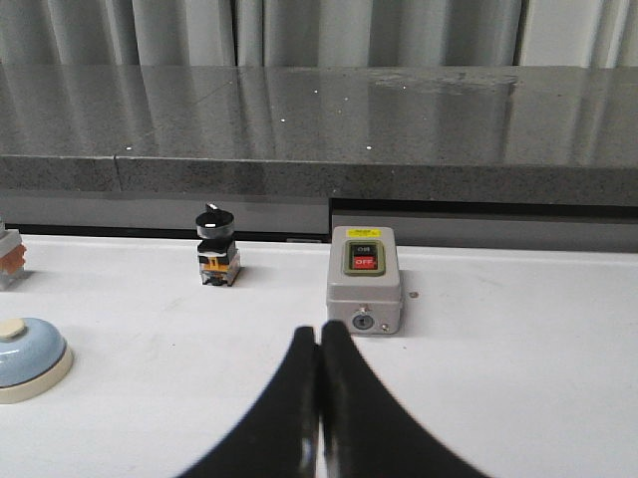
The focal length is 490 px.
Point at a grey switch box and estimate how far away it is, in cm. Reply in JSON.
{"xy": [364, 298], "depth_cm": 37.8}
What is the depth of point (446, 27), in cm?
102.9
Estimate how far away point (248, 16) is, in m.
1.030
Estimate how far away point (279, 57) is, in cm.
108.0
